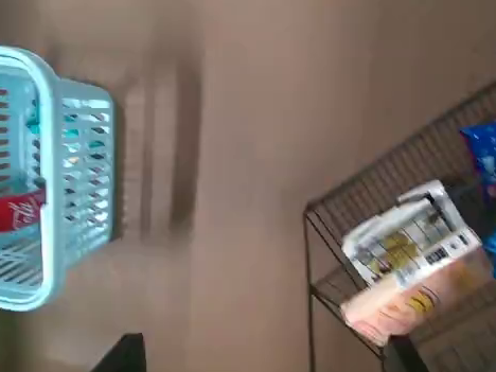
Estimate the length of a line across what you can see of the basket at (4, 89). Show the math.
True size ≈ 30.8 cm
Edge pixels: (32, 53), (32, 308)
Apparent size = 308 − 53 = 255 px
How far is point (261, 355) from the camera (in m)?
0.68
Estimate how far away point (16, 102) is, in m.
0.65
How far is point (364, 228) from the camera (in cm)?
57.3
